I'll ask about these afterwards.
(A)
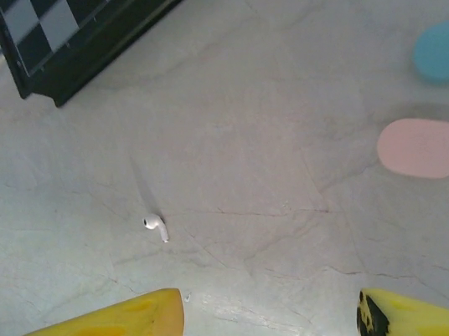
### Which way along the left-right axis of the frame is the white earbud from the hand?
left

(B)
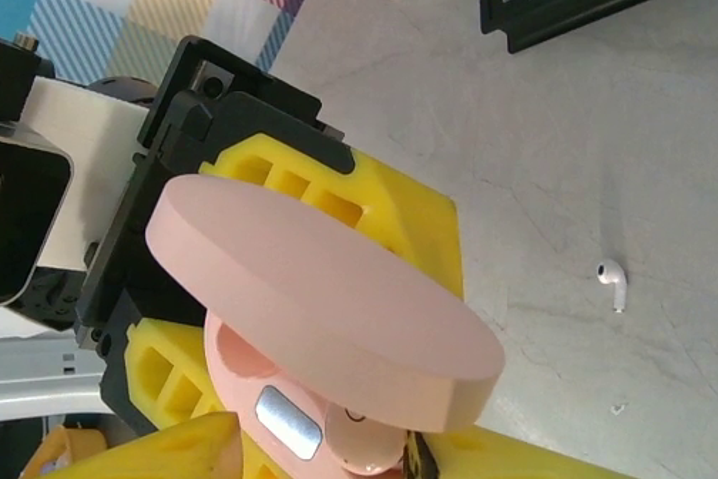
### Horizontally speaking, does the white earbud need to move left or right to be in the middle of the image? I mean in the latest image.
left

